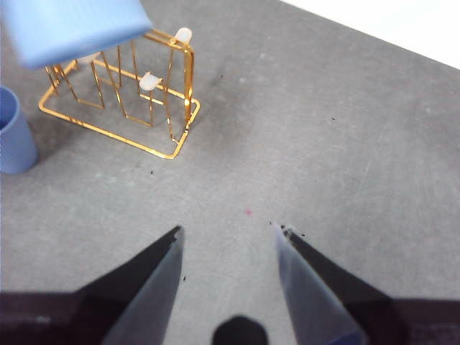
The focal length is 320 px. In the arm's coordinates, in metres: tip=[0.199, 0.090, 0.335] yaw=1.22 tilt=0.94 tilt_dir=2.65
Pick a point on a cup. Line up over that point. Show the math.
Cup: at (18, 147)
Going straight down, the gripper lands at: (183, 325)
Gap right in the picture ~ -0.226 m
Gap up in the picture ~ 0.189 m
Picture right, in the arm's axes = (cos(yaw), sin(yaw)) = (cos(1.22), sin(1.22)) = (0.344, 0.939)
Picture up, in the arm's axes = (-sin(yaw), cos(yaw)) = (-0.939, 0.344)
Move = gap right * picture right + gap up * picture up = -0.226 * (0.344, 0.939) + 0.189 * (-0.939, 0.344) = (-0.255, -0.147) m
Target = tip + move = (0.199, 0.090) + (-0.255, -0.147) = (-0.056, -0.057) m
Length of the move = sqrt((-0.255)**2 + (-0.147)**2) = 0.294 m
Lined up before the move (within 0.02 m)? 0.294 >= 0.02, so no
